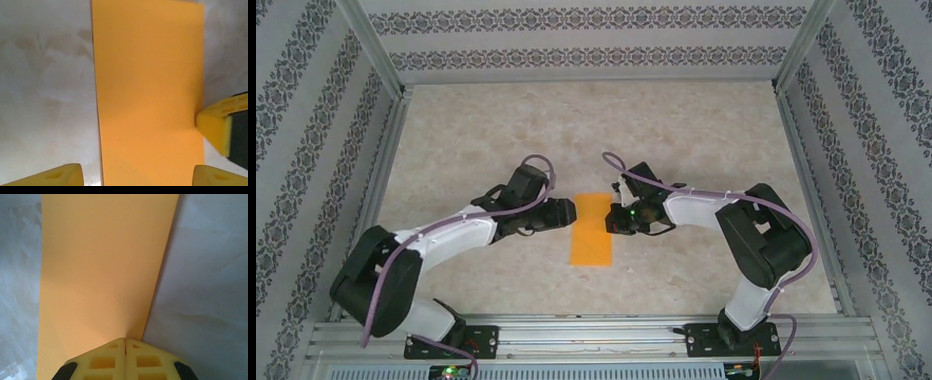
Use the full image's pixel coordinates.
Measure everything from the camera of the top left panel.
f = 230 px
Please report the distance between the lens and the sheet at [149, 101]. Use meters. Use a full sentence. The z-distance from the camera to the sheet at [149, 101] is 0.173 m.
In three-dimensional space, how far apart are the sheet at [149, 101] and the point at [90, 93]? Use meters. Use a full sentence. distance from the sheet at [149, 101] to the point at [90, 93] is roughly 0.047 m
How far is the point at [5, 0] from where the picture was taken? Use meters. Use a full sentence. The point at [5, 0] appears at a camera distance of 0.124 m.
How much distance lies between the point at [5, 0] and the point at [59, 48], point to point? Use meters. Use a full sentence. The direct distance between the point at [5, 0] and the point at [59, 48] works out to 0.036 m.
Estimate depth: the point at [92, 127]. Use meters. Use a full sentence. The point at [92, 127] lies at roughly 0.152 m from the camera.
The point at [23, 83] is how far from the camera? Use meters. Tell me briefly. The point at [23, 83] sits 0.130 m from the camera.
